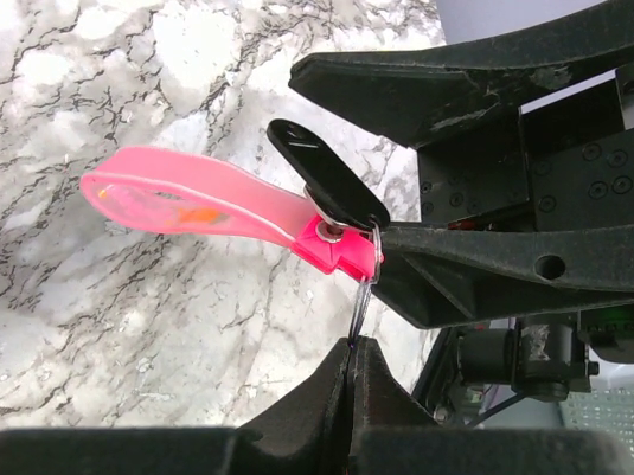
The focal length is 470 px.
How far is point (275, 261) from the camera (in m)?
0.308
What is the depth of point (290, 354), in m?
0.315
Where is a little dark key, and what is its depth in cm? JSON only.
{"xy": [337, 190], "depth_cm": 13.6}
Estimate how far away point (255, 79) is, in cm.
30.0
